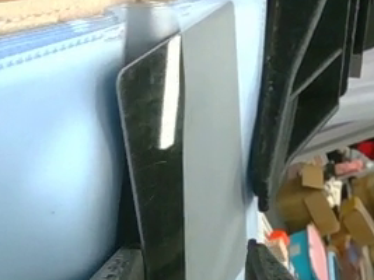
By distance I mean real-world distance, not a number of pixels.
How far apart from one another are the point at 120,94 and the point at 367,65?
0.43 meters

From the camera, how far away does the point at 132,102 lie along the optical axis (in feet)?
0.43

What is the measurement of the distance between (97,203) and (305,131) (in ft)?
0.39

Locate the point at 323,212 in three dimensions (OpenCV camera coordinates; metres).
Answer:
(0.995, 0.531, 4.398)

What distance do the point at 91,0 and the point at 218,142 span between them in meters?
0.05

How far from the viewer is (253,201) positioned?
0.19 metres

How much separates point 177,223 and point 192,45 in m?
0.04

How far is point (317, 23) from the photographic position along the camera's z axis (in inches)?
7.81

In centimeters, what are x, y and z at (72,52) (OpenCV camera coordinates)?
(-2.1, -1.6, 11.5)

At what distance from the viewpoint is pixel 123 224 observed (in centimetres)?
13.9

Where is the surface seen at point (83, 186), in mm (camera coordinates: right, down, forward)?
(-21, 10, 122)

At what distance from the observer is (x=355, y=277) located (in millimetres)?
4482

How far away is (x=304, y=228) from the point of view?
4.48 metres

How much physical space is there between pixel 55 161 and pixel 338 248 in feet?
15.23

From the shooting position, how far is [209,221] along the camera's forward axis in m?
0.16

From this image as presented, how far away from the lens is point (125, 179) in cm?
13.6

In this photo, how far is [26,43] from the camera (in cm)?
10.7
